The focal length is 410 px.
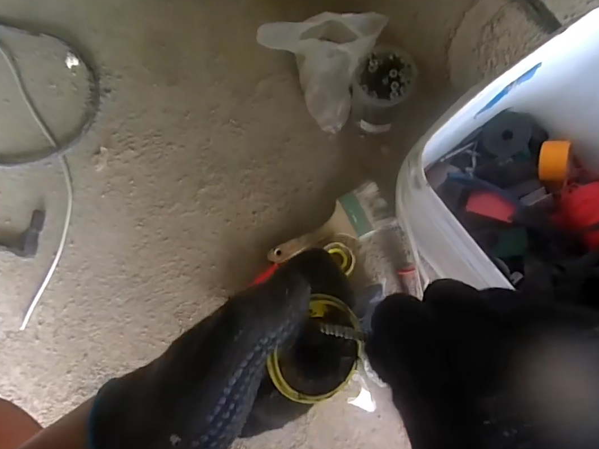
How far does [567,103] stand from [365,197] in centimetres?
27.7

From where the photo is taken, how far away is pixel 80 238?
2.171ft

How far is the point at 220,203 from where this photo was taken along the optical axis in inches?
25.59

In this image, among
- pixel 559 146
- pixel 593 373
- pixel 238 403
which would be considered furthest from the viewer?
pixel 559 146

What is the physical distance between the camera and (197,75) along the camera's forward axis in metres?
0.67

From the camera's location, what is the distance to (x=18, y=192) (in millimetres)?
676

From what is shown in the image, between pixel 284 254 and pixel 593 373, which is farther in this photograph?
pixel 284 254

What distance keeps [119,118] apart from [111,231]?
192 millimetres

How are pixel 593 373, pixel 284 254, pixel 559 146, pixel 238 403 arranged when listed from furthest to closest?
pixel 284 254 → pixel 559 146 → pixel 238 403 → pixel 593 373

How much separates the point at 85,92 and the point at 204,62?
210 mm

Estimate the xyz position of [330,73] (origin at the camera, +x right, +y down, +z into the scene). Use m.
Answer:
(0.040, -0.199, 0.540)

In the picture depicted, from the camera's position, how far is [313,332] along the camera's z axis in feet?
0.70

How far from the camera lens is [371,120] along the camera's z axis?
615mm

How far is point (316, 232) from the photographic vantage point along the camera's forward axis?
62.8 cm

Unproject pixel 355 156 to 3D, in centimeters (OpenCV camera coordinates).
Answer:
(8.8, -10.8, 65.3)

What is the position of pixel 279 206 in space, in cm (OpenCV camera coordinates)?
(-3.3, -2.9, 64.9)

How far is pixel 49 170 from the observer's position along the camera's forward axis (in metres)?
0.67

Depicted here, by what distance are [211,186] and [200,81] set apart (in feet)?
0.58

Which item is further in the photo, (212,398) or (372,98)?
(372,98)

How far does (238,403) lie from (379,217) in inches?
18.80

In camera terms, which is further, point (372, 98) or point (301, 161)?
point (301, 161)

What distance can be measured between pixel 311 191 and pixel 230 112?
0.18 meters

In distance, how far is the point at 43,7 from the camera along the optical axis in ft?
2.29
